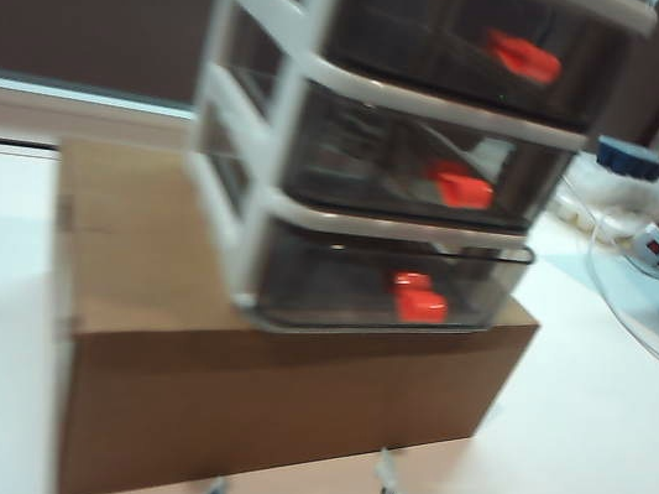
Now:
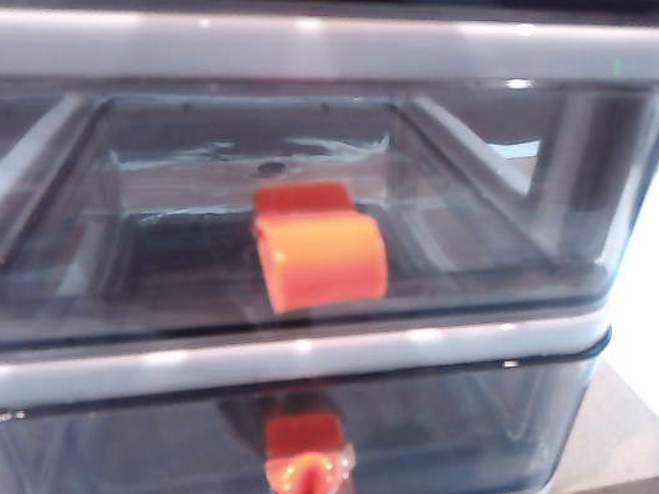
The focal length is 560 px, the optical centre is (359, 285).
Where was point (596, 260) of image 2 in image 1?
[523, 215]
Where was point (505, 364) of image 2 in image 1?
[483, 254]
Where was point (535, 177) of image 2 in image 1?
[510, 178]
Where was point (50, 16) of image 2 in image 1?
[398, 92]
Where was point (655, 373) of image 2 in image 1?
hidden
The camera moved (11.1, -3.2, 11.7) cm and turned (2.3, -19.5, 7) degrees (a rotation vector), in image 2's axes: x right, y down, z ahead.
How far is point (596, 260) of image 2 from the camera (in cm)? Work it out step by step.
Match in image 1: (523, 215)
Lens distortion: small
With the camera's turn undone = (523, 215) rotated by (-2.3, 19.5, -7) degrees = (750, 192)
Shift in x = 750 - 596 = 154 px
Pixels from centre = 750 - 359 = 391 px
Depth = (focal length × move right - pixels from centre × move ahead) / shift = (560 × 11.1 - 391 × 11.7) / 154 = (6216 - 4574.7) / 154 = 1641.3 / 154 = 10.7 cm
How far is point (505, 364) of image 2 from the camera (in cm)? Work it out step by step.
Match in image 1: (483, 254)
Lens distortion: small
With the camera's turn undone = (483, 254) rotated by (-2.3, 19.5, -7) degrees = (703, 244)
Shift in x = 703 - 505 = 198 px
Pixels from centre = 703 - 359 = 344 px
Depth = (focal length × move right - pixels from centre × move ahead) / shift = (560 × 11.1 - 344 × 11.7) / 198 = (6216 - 4024.8) / 198 = 2191.2 / 198 = 11.1 cm
